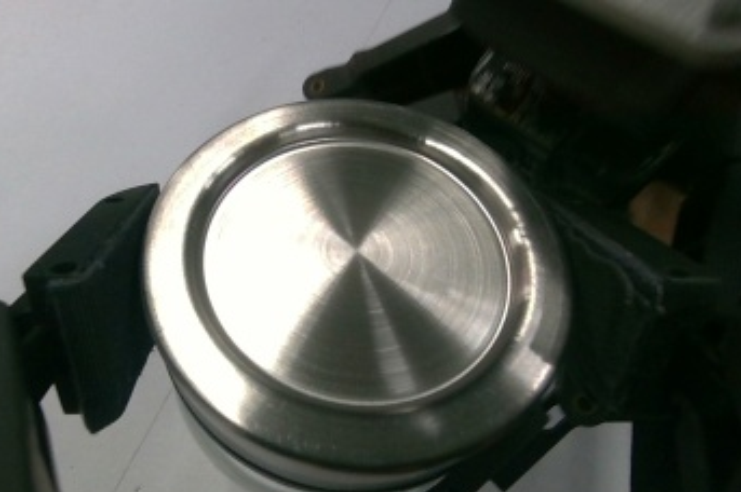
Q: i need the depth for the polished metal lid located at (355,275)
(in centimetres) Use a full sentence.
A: Looking through the camera, the polished metal lid located at (355,275) is about 7.8 centimetres away.
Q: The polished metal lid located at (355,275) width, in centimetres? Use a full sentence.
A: The polished metal lid located at (355,275) is roughly 6.8 centimetres across.
